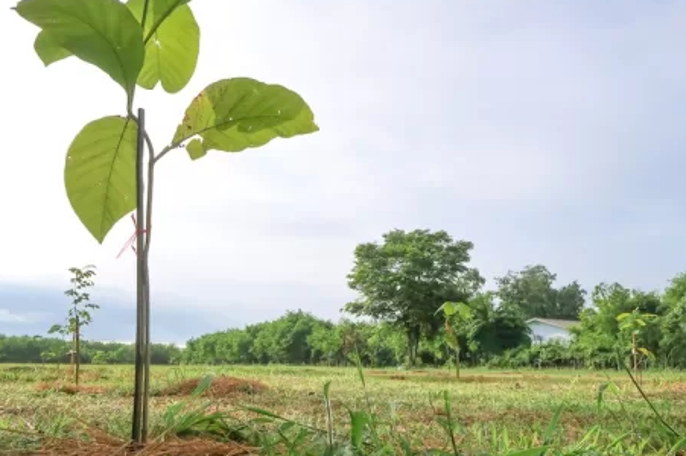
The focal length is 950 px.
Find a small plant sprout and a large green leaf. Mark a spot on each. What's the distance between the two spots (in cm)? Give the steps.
Small plant sprout: pixel (151, 63), depth ~ 208.7 cm
Large green leaf: pixel (242, 116), depth ~ 195.6 cm
Difference across the image ~ 25.5 cm
Depth difference = 208.7 - 195.6 = 13.1 cm
Total distance = sqrt(difference across the image**2 + depth difference**2) = sqrt(25.5**2 + 13.1**2) = 28.7 cm
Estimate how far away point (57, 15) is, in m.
1.768
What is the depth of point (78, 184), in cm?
199.9
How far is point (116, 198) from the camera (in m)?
2.048
